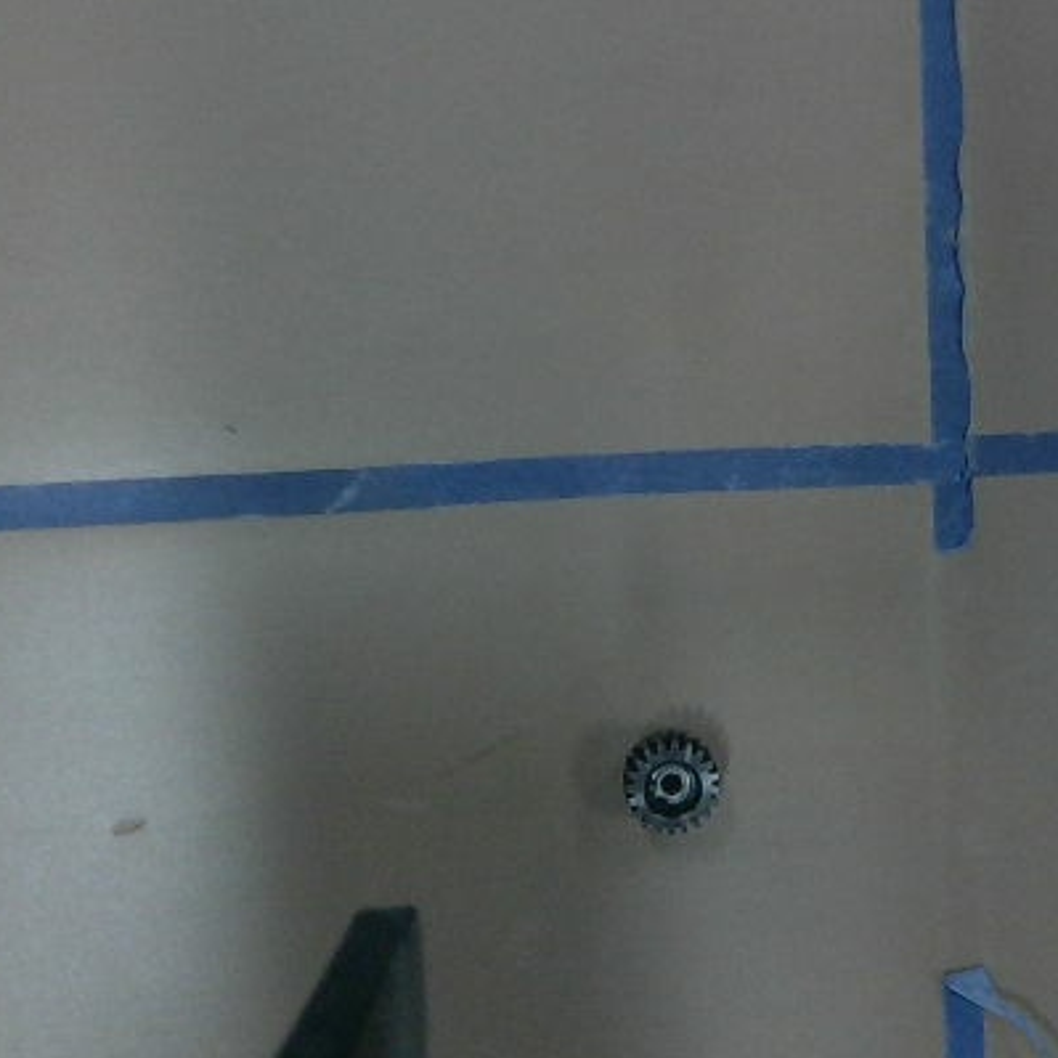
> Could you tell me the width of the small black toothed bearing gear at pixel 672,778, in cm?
2.2 cm
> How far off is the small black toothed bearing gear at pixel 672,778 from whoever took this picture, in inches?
11.2 in
